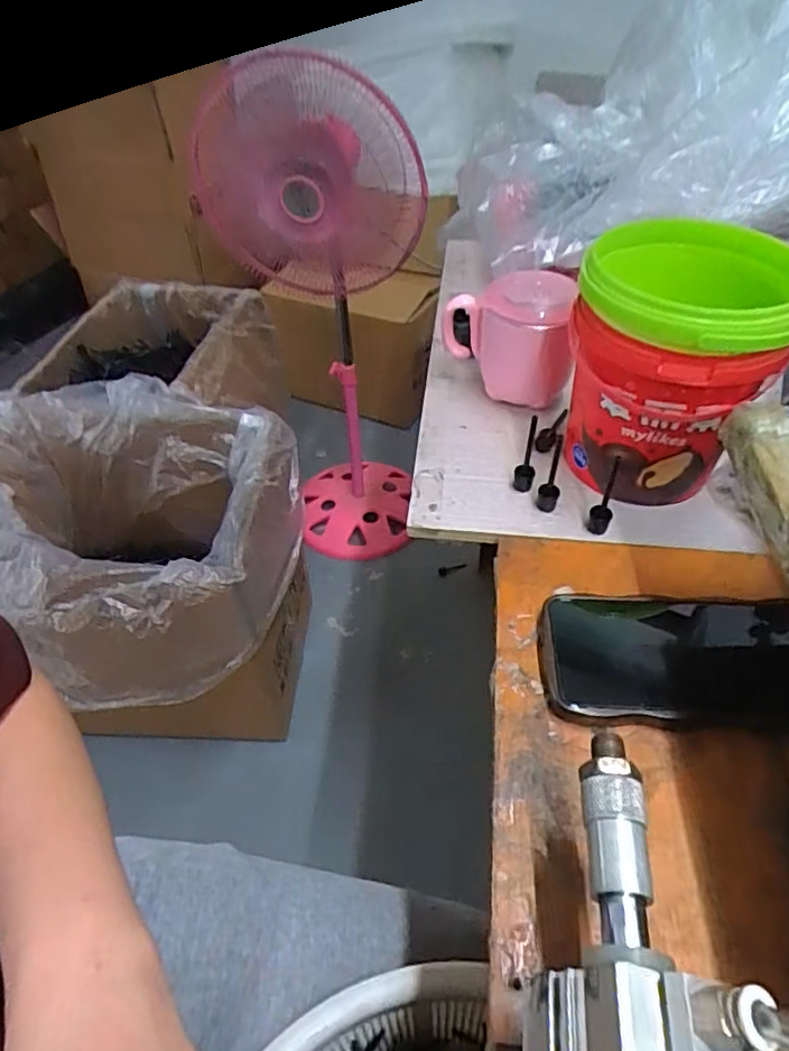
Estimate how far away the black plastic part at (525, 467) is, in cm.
45.4
